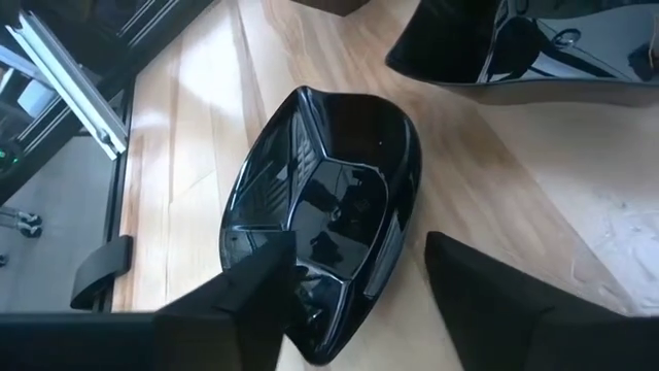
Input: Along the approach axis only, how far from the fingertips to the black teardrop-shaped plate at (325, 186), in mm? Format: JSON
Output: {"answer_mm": 5}
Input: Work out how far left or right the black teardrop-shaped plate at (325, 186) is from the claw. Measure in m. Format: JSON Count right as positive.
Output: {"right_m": -0.011}
